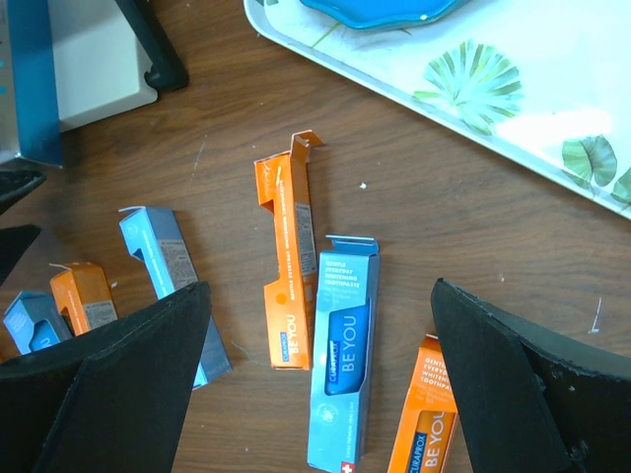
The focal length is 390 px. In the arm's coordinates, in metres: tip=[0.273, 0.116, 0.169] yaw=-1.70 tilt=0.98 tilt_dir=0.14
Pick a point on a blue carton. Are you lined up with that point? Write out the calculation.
Blue carton: pixel (349, 268)
Going straight down, the gripper lands at: (396, 275)
Offset right in the picture ≈ -0.027 m
Offset up in the picture ≈ 0.006 m
Picture right, in the arm's axes = (cos(yaw), sin(yaw)) = (cos(-1.70), sin(-1.70)) = (-0.129, -0.992)
Picture up, in the arm's axes = (-sin(yaw), cos(yaw)) = (0.992, -0.129)
Move = offset right * picture right + offset up * picture up = -0.027 * (-0.129, -0.992) + 0.006 * (0.992, -0.129) = (0.009, 0.026) m
Target = tip + move = (0.273, 0.116) + (0.009, 0.026) = (0.282, 0.142) m
Distance to move = sqrt(0.009^2 + 0.026^2) = 0.028 m
Lined up (within 0.02 m)? 0.028 >= 0.02, so no
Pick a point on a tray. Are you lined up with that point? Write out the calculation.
Tray: pixel (525, 76)
Going straight down, the gripper lands at: (396, 275)
Offset right in the picture ≈ 0.089 m
Offset up in the picture ≈ 0.135 m
Picture right, in the arm's axes = (cos(yaw), sin(yaw)) = (cos(-1.70), sin(-1.70)) = (-0.129, -0.992)
Picture up, in the arm's axes = (-sin(yaw), cos(yaw)) = (0.992, -0.129)
Move = offset right * picture right + offset up * picture up = 0.089 * (-0.129, -0.992) + 0.135 * (0.992, -0.129) = (0.122, -0.106) m
Target = tip + move = (0.273, 0.116) + (0.122, -0.106) = (0.395, 0.010) m
Distance to move = sqrt(0.122^2 + (-0.106)^2) = 0.162 m
Lined up (within 0.02 m)? 0.162 >= 0.02, so no
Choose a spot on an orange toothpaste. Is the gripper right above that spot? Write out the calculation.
Orange toothpaste: pixel (82, 295)
Going straight down, the gripper lands at: (396, 275)
Offset right in the picture ≈ -0.291 m
Offset up in the picture ≈ -0.023 m
Picture right, in the arm's axes = (cos(yaw), sin(yaw)) = (cos(-1.70), sin(-1.70)) = (-0.129, -0.992)
Picture up, in the arm's axes = (-sin(yaw), cos(yaw)) = (0.992, -0.129)
Move = offset right * picture right + offset up * picture up = -0.291 * (-0.129, -0.992) + (-0.023) * (0.992, -0.129) = (0.015, 0.292) m
Target = tip + move = (0.273, 0.116) + (0.015, 0.292) = (0.288, 0.408) m
Distance to move = sqrt(0.015^2 + 0.292^2) = 0.292 m
Lined up (within 0.02 m)? 0.292 >= 0.02, so no
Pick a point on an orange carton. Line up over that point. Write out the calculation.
Orange carton: pixel (281, 172)
Going straight down, the gripper lands at: (396, 275)
Offset right in the picture ≈ -0.075 m
Offset up in the picture ≈ 0.075 m
Picture right, in the arm's axes = (cos(yaw), sin(yaw)) = (cos(-1.70), sin(-1.70)) = (-0.129, -0.992)
Picture up, in the arm's axes = (-sin(yaw), cos(yaw)) = (0.992, -0.129)
Move = offset right * picture right + offset up * picture up = -0.075 * (-0.129, -0.992) + 0.075 * (0.992, -0.129) = (0.084, 0.065) m
Target = tip + move = (0.273, 0.116) + (0.084, 0.065) = (0.357, 0.181) m
Distance to move = sqrt(0.084^2 + 0.065^2) = 0.106 m
Already lined up (within 0.02 m)? 0.106 >= 0.02, so no
